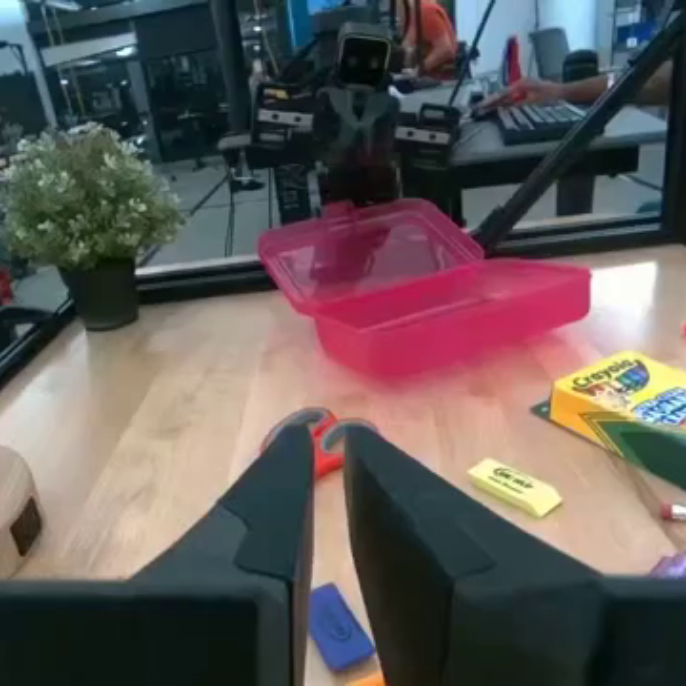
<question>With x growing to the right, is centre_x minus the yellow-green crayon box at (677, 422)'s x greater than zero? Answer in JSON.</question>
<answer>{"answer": "no"}</answer>
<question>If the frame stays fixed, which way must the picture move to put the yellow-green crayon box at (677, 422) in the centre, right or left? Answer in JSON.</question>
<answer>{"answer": "left"}</answer>
